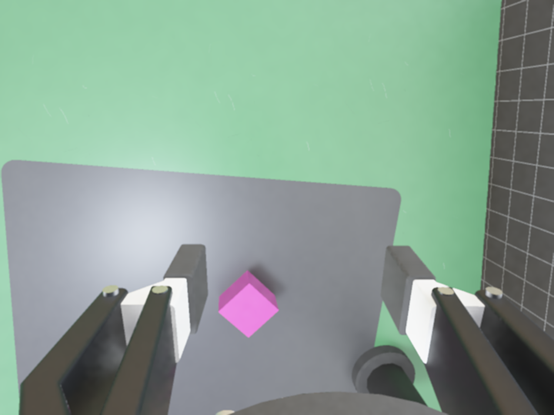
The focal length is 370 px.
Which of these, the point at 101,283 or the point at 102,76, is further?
the point at 101,283

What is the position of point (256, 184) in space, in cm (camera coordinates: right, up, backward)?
(-2.5, 2.9, -45.4)

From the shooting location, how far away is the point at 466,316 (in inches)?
4.04

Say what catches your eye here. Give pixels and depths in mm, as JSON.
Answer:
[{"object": "block", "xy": [247, 303], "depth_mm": 450}]

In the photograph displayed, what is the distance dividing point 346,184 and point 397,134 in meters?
0.09

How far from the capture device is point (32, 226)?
43.1 cm

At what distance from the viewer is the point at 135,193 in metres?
0.44

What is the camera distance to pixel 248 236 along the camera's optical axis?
1.539 ft

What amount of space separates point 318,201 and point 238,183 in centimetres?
10.3

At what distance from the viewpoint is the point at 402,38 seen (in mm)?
433

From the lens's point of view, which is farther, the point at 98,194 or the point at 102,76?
the point at 98,194

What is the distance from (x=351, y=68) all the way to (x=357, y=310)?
1.051 feet

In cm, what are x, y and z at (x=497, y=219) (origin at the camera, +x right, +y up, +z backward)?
(43.9, -2.4, -73.9)

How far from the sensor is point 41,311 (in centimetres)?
45.8

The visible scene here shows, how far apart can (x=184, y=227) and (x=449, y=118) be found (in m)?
0.36

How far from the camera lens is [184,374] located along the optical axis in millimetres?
507

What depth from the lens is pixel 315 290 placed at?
0.50 meters
